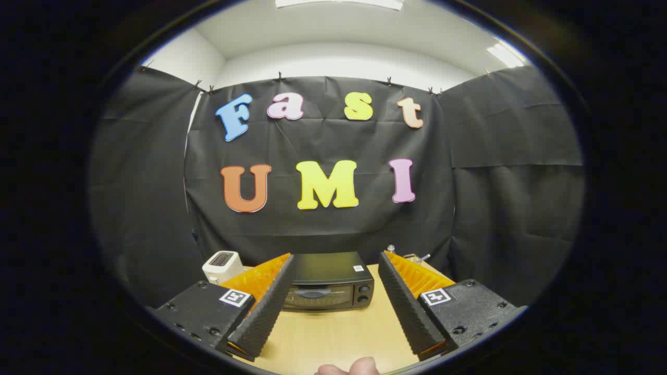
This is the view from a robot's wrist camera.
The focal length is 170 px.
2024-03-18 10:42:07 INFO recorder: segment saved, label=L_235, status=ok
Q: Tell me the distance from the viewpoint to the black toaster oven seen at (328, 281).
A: 45.4 centimetres from the camera.
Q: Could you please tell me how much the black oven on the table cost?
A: Sorry, the photo can't tell me that.
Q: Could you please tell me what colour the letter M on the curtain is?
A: The letter M is yellow.
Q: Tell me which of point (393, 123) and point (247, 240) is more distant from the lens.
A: It would be point (393, 123).
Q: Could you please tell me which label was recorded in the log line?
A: The label is L_235.
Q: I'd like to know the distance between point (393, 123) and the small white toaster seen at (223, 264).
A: 138.1 centimetres or so.
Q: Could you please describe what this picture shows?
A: A fisheye view shows a gripper's two jaws over a wooden table with kitchen appliances, in front of black curtains decorated with colourful letters.
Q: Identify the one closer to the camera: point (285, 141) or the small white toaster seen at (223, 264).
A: The closer one is the small white toaster seen at (223, 264).
